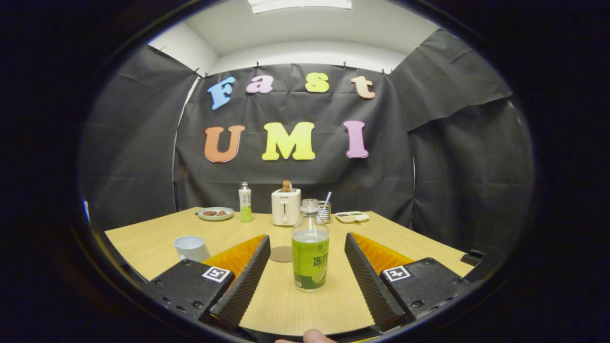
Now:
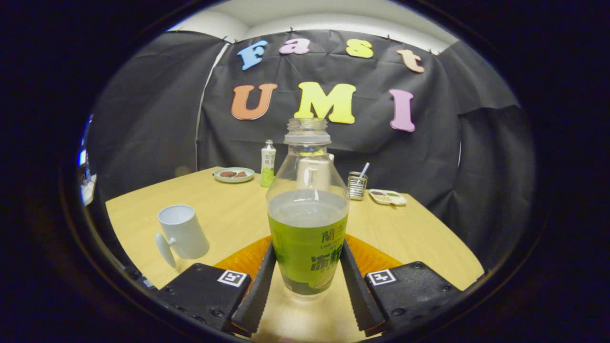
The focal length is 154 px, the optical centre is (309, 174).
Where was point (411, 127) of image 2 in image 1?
[365, 154]
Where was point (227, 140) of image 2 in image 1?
[202, 180]
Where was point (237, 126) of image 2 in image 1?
[211, 168]
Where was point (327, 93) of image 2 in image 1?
[289, 133]
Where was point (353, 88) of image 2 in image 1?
[312, 125]
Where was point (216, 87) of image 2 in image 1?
[188, 127]
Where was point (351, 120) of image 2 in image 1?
[312, 156]
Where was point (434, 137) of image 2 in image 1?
[388, 158]
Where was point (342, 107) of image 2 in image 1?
[303, 145]
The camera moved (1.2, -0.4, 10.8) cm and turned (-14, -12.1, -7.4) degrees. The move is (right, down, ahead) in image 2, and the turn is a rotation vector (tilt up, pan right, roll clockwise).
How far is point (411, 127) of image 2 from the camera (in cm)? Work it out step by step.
Match in image 1: (365, 154)
Lens distortion: too large to triangulate
Depth by eye ≈ 64.1 cm
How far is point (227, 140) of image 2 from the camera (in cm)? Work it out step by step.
Match in image 1: (202, 180)
Lens distortion: too large to triangulate
Depth by eye ≈ 85.5 cm
